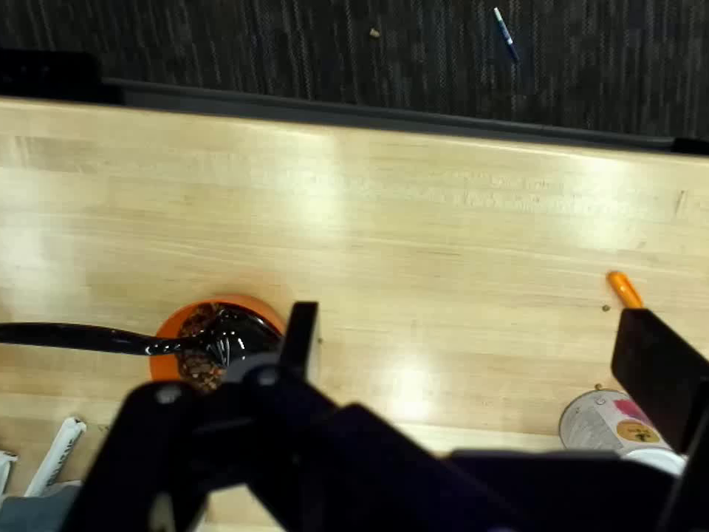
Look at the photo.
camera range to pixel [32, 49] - 135.7 cm.
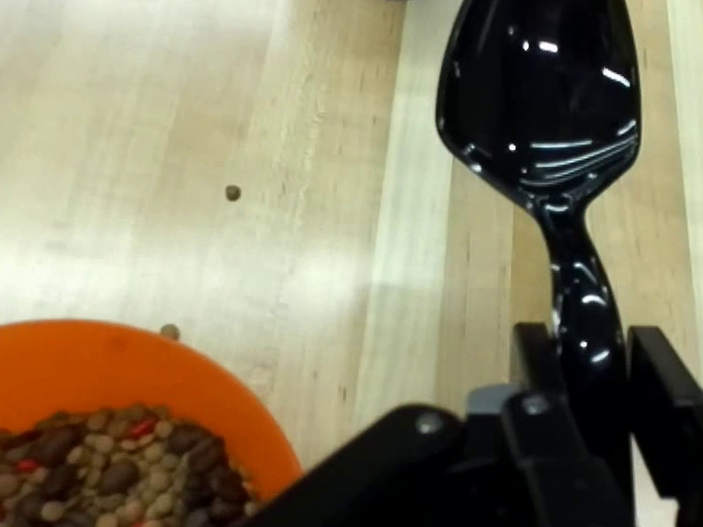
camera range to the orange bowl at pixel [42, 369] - 20.0 cm.
